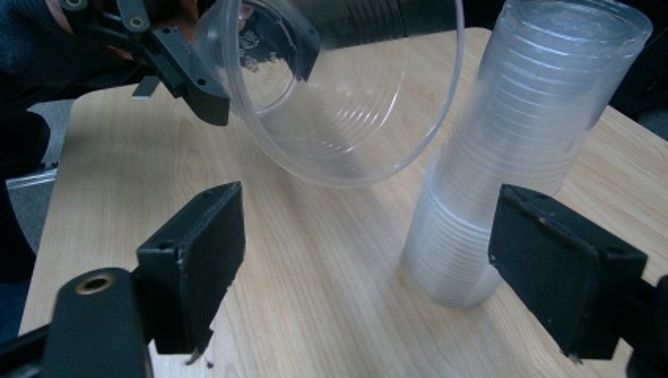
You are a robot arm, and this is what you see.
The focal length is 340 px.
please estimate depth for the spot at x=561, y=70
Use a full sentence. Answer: The z-distance from the camera to the spot at x=561, y=70 is 4.7in.
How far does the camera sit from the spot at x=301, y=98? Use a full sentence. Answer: The z-distance from the camera to the spot at x=301, y=98 is 6.8in.
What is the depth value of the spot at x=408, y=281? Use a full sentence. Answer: In camera coordinates, the spot at x=408, y=281 has a depth of 9.9in.
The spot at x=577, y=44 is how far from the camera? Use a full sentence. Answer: The camera sees the spot at x=577, y=44 at a depth of 4.5in.
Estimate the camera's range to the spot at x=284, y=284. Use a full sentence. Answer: Looking through the camera, the spot at x=284, y=284 is about 9.8in away.
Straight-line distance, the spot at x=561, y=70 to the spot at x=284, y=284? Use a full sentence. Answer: The spot at x=284, y=284 lies at a distance from the spot at x=561, y=70 of about 8.1in.
